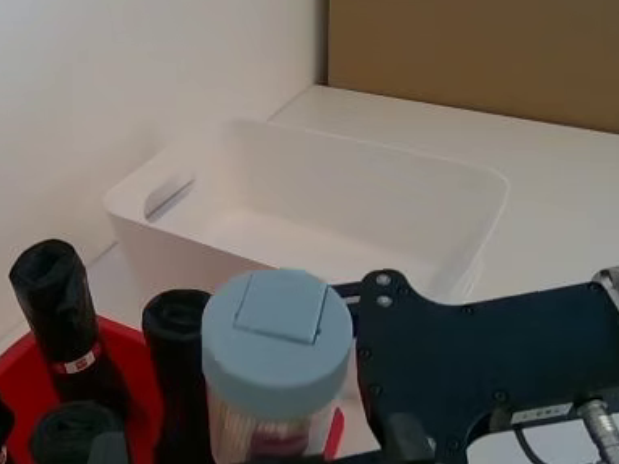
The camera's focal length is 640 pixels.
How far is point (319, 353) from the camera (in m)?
0.197
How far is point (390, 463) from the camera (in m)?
0.185
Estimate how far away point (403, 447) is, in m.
0.181
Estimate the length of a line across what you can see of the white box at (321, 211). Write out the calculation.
Actual size ≈ 33.2 cm
Endpoints: (107, 210), (500, 212)
Size in the image = √((500 − 107)² + (212 − 210)²) = 393 px
